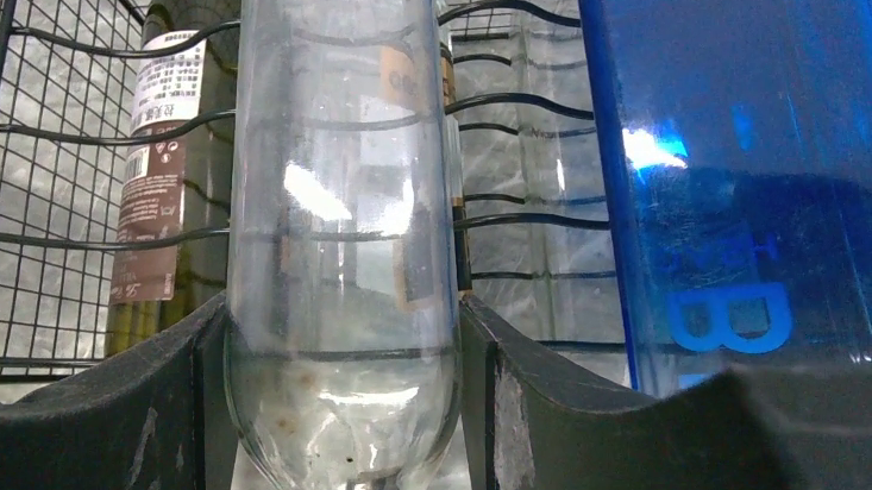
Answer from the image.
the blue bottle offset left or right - right by 3.4 inches
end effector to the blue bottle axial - 1.2 inches
